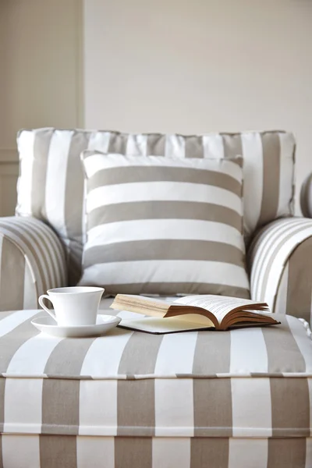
Which object lies further away from the lens, the striped cushion at (68, 177) or the open book at (192, 313)?
(A) the open book (B) the striped cushion
Answer: B
So how far away from us is the white saucer at (76, 330) in this picture?
(A) 1.70 meters (B) 3.15 meters (C) 5.84 meters (D) 0.92 meters
Answer: A
The open book at (192, 313) to the white saucer at (76, 330), how far?
(A) 0.87 meters (B) 1.81 meters (C) 0.20 meters (D) 0.42 meters
Answer: C
How far would I have to move to get from the striped cushion at (68, 177) to the white coffee cup at (73, 305) in a straight line?
(A) 0.55 meters (B) 0.82 meters
Answer: B
Work out which of the surface at (200, 381) and the surface at (122, 201) is closer to the camera.
(A) the surface at (122, 201) (B) the surface at (200, 381)
Answer: B
Camera distance of the surface at (268, 212)?
(A) 5.25 meters (B) 2.50 meters (C) 1.19 meters
Answer: B
Can you tell if the white coffee cup at (73, 305) is closer to the camera than the surface at (138, 168)?
(A) Yes (B) No
Answer: A
